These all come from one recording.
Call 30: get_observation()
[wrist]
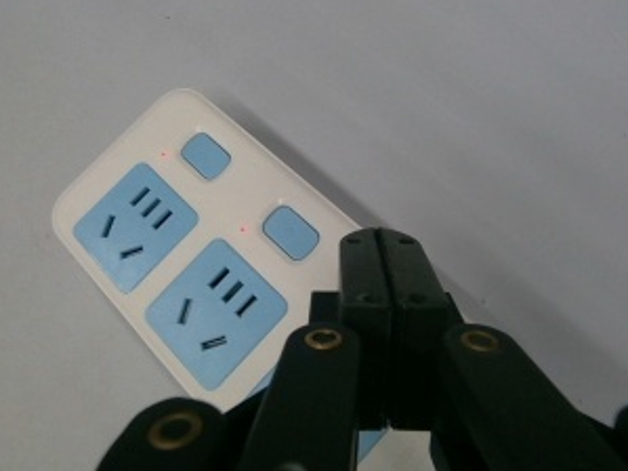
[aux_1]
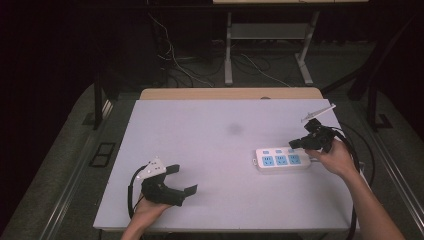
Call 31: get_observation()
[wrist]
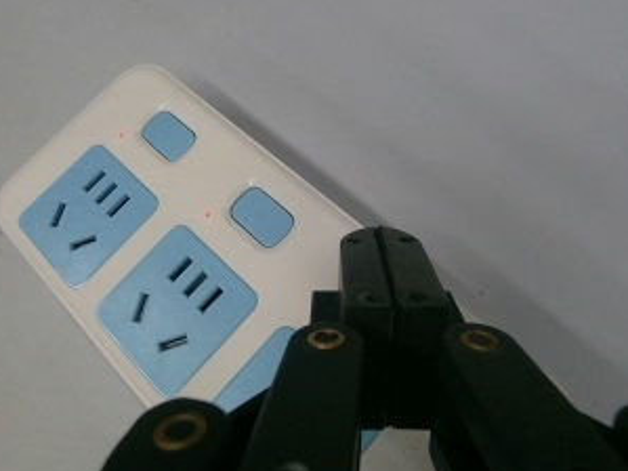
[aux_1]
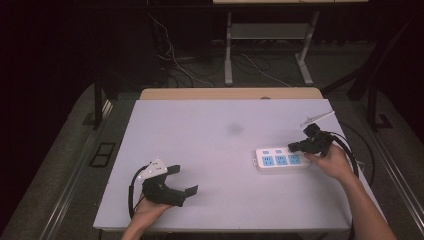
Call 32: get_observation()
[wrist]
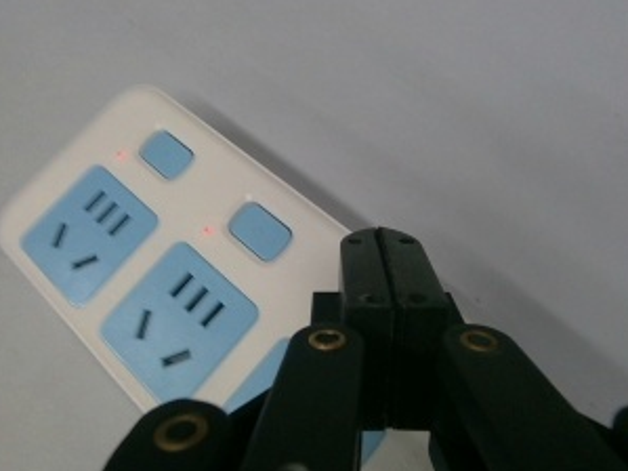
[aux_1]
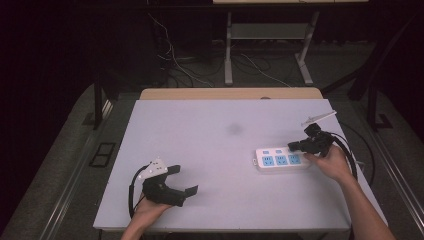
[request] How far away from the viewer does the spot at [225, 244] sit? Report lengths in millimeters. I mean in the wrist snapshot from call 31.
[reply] roughly 124mm
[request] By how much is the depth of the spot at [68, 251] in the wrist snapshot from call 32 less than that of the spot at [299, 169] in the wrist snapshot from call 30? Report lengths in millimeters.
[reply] 42mm
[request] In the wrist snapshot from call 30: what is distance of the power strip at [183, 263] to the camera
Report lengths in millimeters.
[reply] roughly 145mm
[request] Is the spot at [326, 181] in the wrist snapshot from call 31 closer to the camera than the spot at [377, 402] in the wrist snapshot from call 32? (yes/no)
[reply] no
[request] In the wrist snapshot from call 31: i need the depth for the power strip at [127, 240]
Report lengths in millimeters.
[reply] roughly 130mm
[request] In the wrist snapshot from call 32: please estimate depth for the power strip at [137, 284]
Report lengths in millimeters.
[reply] roughly 129mm
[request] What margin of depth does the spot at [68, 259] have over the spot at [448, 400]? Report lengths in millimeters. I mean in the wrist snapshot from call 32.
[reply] roughly 71mm
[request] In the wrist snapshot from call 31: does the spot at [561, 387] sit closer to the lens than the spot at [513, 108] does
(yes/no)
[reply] yes
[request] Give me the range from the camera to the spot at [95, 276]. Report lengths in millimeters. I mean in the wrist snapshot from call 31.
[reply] roughly 129mm
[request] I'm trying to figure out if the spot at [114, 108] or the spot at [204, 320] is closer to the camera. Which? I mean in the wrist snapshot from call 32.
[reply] the spot at [204, 320]
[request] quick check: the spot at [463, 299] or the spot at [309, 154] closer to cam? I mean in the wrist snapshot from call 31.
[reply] the spot at [463, 299]
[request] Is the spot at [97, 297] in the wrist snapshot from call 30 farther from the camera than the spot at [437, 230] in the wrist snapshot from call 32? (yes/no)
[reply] yes
